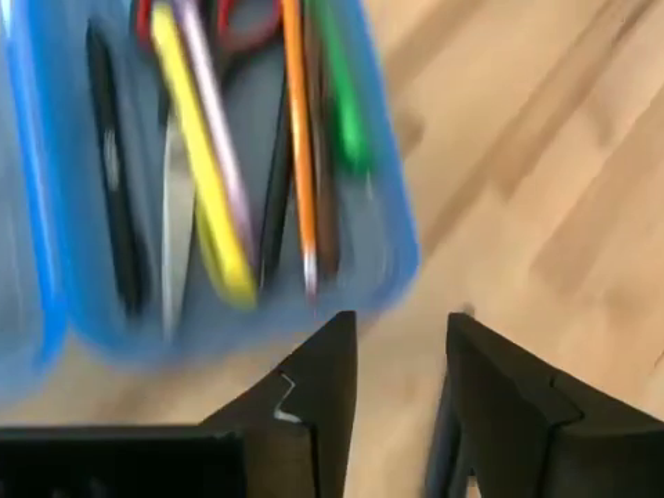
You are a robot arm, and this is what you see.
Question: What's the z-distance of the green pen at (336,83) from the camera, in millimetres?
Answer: About 222mm.

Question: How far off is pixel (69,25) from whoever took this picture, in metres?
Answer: I'd estimate 0.221m.

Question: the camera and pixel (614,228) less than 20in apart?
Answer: yes

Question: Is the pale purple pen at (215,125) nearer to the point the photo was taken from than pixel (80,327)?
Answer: no

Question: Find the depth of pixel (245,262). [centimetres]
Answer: About 20.5cm.

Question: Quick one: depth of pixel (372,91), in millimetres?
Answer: 213mm from the camera.

